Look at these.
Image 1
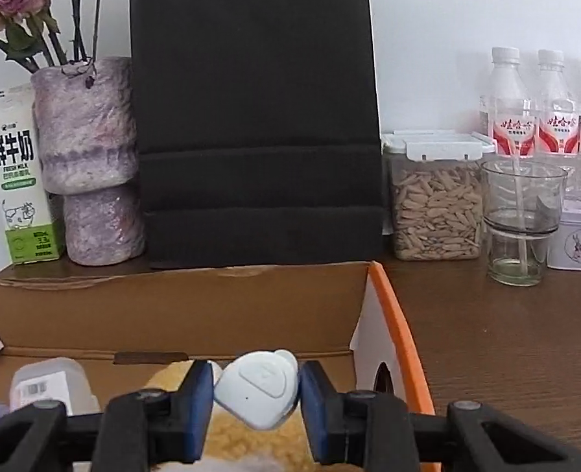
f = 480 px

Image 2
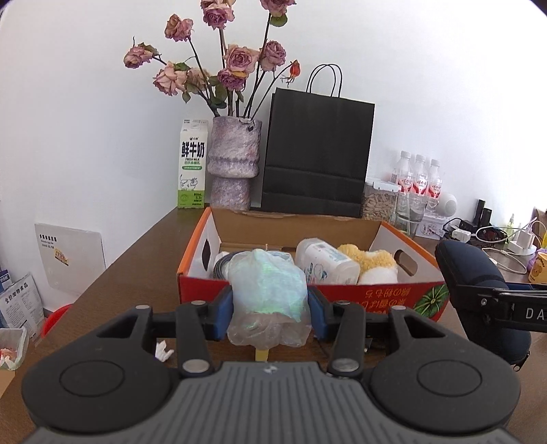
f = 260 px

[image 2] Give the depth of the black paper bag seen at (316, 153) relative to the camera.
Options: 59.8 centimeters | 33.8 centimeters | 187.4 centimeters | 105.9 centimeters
59.8 centimeters
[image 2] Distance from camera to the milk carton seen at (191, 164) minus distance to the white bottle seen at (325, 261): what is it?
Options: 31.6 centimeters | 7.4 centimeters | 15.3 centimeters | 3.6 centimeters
31.6 centimeters
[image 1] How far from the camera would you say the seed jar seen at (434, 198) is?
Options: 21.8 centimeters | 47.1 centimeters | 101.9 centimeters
47.1 centimeters
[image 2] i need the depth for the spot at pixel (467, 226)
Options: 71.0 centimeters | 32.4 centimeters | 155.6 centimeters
71.0 centimeters
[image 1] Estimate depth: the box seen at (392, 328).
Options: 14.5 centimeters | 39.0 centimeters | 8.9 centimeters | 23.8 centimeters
23.8 centimeters
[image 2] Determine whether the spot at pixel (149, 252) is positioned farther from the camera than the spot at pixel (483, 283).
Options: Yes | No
Yes
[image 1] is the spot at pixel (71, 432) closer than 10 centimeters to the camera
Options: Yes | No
Yes
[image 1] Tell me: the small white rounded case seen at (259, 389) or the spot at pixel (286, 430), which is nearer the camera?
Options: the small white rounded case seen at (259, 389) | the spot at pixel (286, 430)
the small white rounded case seen at (259, 389)
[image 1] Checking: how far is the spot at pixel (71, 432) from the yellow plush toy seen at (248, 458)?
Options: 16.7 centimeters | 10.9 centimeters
10.9 centimeters
